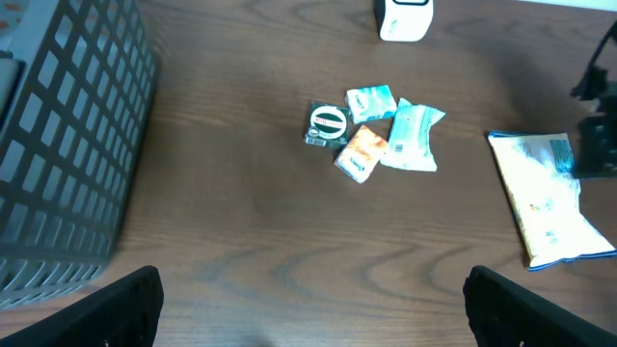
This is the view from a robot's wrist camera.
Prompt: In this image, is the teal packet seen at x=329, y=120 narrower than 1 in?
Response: No.

